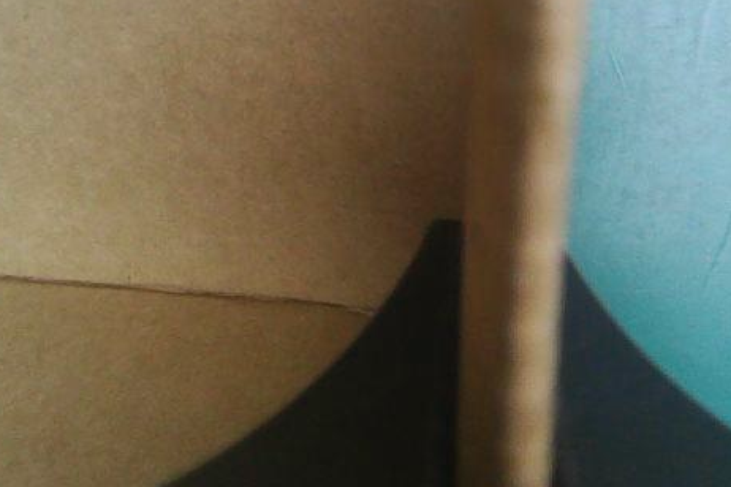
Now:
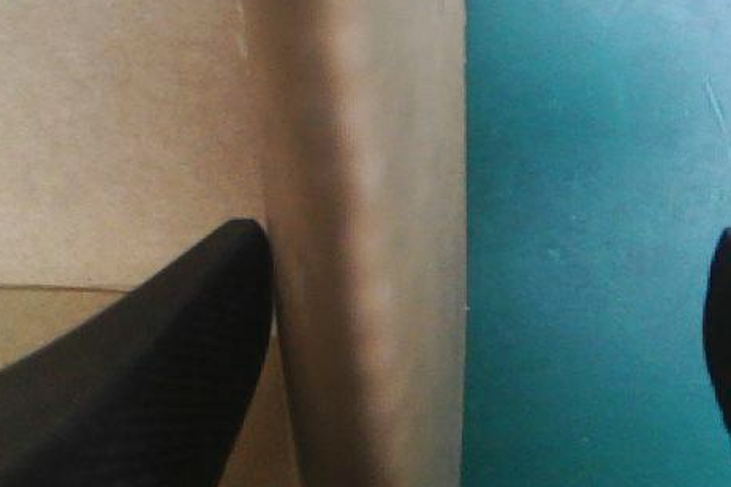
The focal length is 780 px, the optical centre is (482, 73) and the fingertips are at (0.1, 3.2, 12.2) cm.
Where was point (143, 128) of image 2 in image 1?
[190, 124]
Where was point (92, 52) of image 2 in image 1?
[145, 46]
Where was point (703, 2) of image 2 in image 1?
out of view
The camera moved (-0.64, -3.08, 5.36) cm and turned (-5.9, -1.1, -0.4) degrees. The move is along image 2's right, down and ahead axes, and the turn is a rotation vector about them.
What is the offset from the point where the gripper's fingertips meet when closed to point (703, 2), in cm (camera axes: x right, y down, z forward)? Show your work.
Same point in image 1: out of view, so can't triangulate
Depth by eye ≈ 15.7 cm
Right of the camera = (x − centre x) × depth ÷ focal length = (703 − 482) × 15.7 ÷ 780 = 4.4 cm
Down from the camera = (y − centre y) × depth ÷ focal length = (2 − 73) × 15.7 ÷ 780 = -1.4 cm
Offset = (right, down, depth) − fingertips = (4.4, -1.4, 15.7) − (0.1, 3.2, 12.2) = (4.3, -4.6, 3.5) cm
If I closed now, would that point be between the fingertips? no
